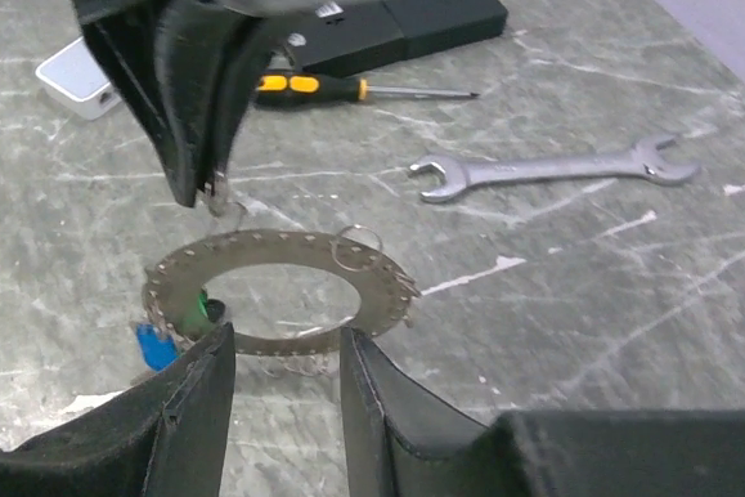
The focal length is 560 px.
If the wrench located at (638, 162) were pushed directly toward the centre of the photo, which way would it move in the image, left or right?
Answer:
left
Which direction, right or left, in the image should the screwdriver located at (290, 89) be carried to place it onto the wrench located at (638, 162)?
Answer:
right
